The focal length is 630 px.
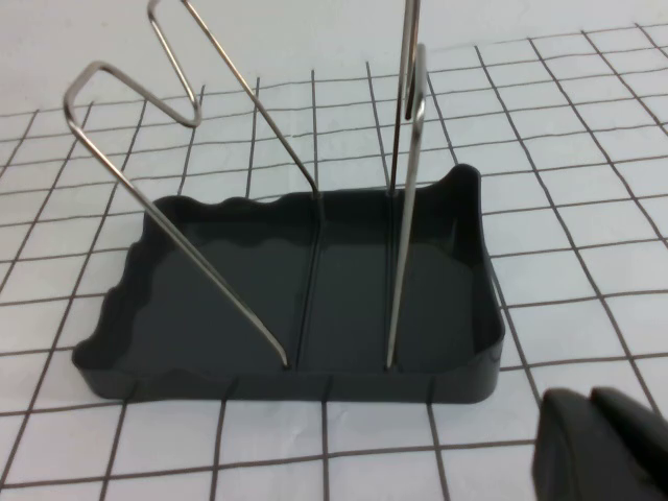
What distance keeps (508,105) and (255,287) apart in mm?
270

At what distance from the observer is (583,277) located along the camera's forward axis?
1.184 ft

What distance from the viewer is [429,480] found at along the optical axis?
0.28 metres

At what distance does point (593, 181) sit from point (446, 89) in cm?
16.2

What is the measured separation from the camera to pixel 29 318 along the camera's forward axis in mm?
367

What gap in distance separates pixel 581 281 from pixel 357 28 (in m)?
0.31

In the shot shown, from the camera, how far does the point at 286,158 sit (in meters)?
0.48

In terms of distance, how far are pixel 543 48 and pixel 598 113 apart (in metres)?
0.12

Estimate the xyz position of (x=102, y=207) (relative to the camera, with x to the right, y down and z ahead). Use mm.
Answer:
(-160, -40, 445)

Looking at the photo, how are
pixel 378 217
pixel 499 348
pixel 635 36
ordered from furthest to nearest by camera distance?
pixel 635 36, pixel 378 217, pixel 499 348

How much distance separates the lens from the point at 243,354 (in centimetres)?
33.4

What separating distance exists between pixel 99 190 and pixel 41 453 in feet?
0.72

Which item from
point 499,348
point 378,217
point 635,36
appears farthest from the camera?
point 635,36

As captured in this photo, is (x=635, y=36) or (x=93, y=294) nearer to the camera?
(x=93, y=294)

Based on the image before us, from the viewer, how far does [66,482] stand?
0.29 metres

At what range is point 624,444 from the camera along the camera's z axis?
9.5 centimetres

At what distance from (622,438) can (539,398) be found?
8.50 inches

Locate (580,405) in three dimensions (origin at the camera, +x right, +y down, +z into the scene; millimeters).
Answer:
(41, 24, 106)

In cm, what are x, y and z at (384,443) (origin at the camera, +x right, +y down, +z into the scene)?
(2.4, 8.2, 29.0)

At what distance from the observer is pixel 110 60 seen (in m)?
0.55

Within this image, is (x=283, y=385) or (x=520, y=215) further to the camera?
(x=520, y=215)

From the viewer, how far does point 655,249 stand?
373mm

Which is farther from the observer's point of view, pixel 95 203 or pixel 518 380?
pixel 95 203
